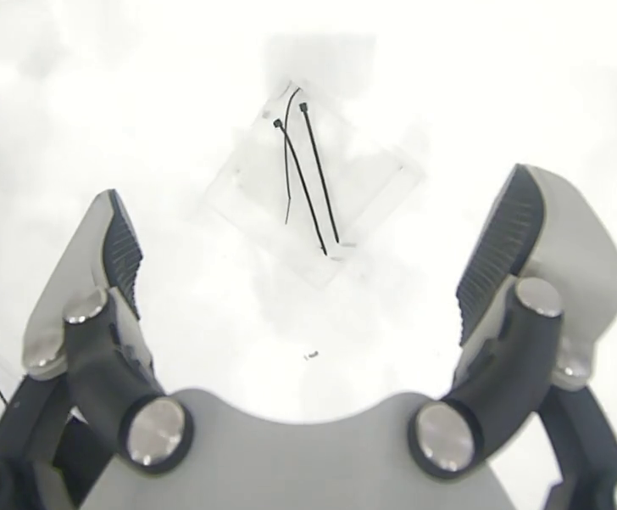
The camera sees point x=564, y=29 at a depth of 18.8 centimeters.
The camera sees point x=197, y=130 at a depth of 24.5 centimeters.
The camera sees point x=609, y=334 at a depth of 26.1 centimeters.
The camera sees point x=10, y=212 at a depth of 29.8 centimeters.
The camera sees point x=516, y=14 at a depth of 18.7 centimeters.
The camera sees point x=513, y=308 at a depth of 7.5 centimeters.
